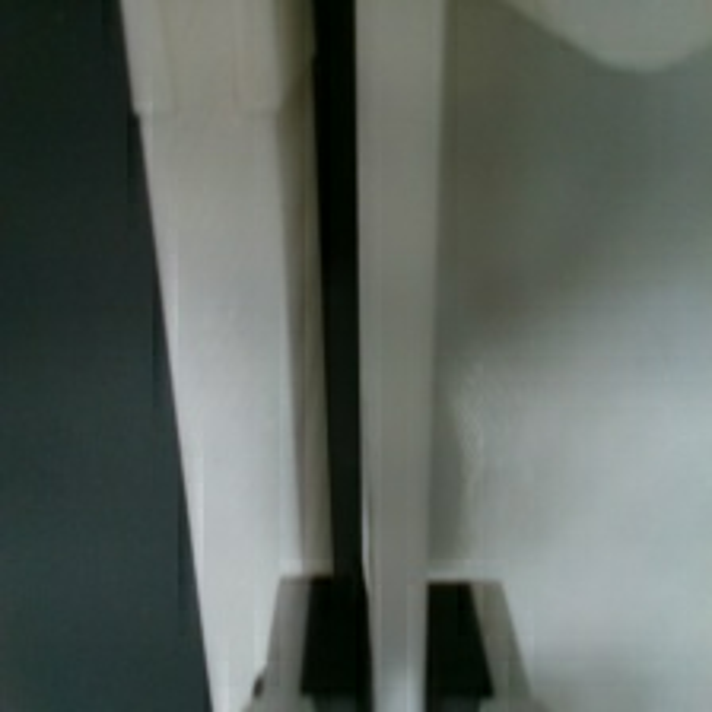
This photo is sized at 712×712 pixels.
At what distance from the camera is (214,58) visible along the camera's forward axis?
2.83 inches

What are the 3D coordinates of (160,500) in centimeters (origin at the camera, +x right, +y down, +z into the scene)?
(-5.1, 2.1, 12.7)

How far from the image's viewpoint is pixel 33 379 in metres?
0.120

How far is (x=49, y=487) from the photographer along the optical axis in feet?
0.424

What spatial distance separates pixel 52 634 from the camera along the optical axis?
0.143 m

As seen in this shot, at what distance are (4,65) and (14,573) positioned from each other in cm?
8.0

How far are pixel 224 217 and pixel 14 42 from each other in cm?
5.7

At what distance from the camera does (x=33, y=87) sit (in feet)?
0.334

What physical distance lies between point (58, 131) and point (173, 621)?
2.97 inches

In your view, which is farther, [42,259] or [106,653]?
[106,653]

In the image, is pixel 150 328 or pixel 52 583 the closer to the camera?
pixel 150 328

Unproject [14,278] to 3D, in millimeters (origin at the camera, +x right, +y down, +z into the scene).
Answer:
(-78, -9, 113)

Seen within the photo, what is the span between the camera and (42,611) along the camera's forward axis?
0.141 m

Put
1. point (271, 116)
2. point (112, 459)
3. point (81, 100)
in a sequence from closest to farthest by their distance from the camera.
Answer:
point (271, 116)
point (81, 100)
point (112, 459)

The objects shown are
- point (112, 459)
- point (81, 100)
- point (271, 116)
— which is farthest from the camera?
point (112, 459)

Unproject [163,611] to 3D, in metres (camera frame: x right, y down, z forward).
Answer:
(-0.054, 0.040, 0.137)

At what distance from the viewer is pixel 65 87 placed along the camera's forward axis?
10.2cm

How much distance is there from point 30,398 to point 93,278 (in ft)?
0.090

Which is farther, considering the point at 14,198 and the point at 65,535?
the point at 65,535

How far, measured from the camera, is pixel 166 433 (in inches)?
4.80

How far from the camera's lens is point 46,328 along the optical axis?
116mm

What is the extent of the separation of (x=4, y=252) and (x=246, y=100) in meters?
0.074
